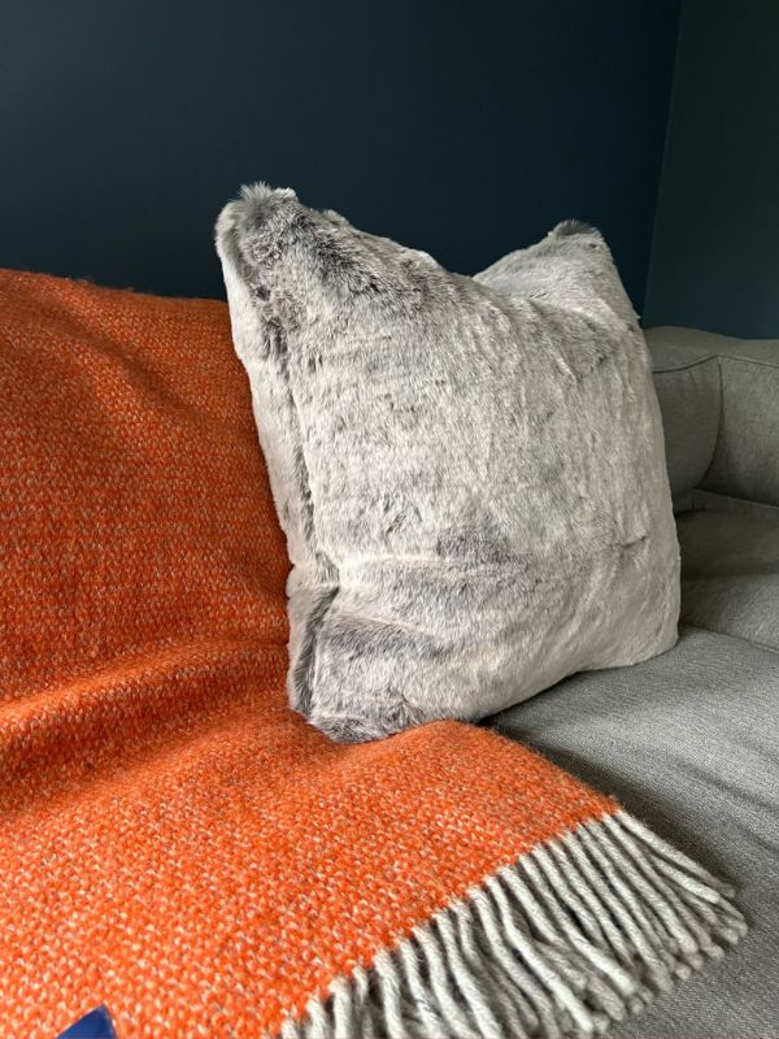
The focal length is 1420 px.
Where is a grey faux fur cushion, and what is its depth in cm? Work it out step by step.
Position in the image: (451, 465)
Edge pixels: (291, 192), (540, 687)
Apparent size = sqrt((540 - 291)**2 + (687 - 192)**2) = 554 px
Actual size ~ 48.0 cm
Depth = focal length * actual size / apparent size = 1420 * 48.0 / 554 = 123.0 cm
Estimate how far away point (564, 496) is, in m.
1.251
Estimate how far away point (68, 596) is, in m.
1.174
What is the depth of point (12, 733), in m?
1.088
